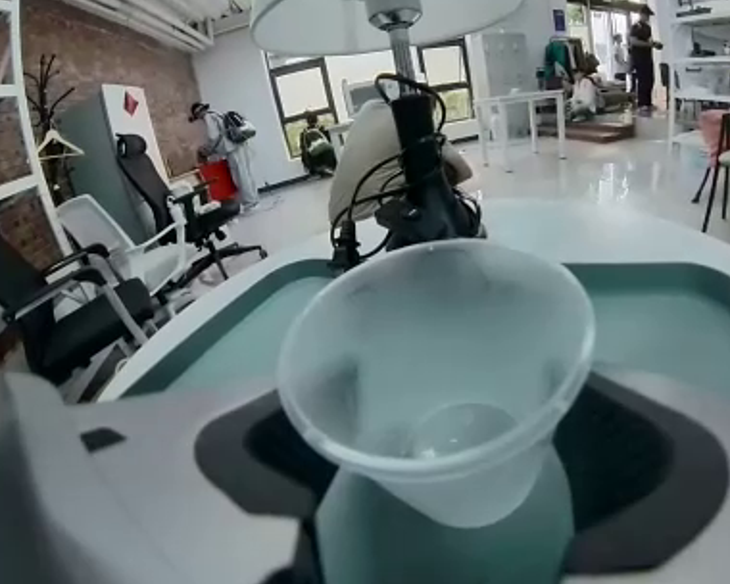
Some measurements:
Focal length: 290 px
Which object, the spot at pixel column 281, row 75 or the spot at pixel column 223, row 154, has more distance to the camera?
Answer:
the spot at pixel column 281, row 75
What's the depth to the spot at pixel column 325, row 166?
Answer:
4.38 meters
Estimate how far from the lens the spot at pixel column 606, row 139 is.
Answer:
2.56 meters
how much further is the spot at pixel column 248, row 129 than the spot at pixel column 210, row 281 from the cam
Answer:
0.93 meters
the depth at the spot at pixel column 412, row 148?
Answer:
0.21 meters
